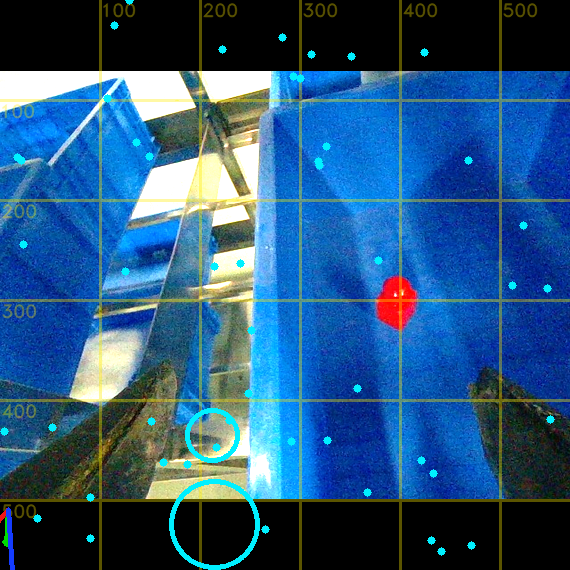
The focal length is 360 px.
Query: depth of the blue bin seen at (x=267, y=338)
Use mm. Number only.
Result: 226
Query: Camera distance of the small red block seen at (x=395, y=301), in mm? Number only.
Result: 365
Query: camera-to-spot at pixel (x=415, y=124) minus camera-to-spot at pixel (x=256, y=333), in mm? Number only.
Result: 205
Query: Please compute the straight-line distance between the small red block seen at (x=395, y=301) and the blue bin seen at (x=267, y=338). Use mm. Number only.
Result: 186
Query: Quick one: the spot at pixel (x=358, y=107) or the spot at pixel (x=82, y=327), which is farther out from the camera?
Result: spot at pixel (x=82, y=327)
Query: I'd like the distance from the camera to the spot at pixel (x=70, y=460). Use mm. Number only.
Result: 64
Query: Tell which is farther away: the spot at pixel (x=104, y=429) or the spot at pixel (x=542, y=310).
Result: spot at pixel (x=542, y=310)
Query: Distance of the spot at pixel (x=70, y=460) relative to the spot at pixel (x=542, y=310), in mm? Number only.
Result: 431
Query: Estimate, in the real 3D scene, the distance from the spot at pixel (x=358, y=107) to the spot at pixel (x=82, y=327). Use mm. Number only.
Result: 456
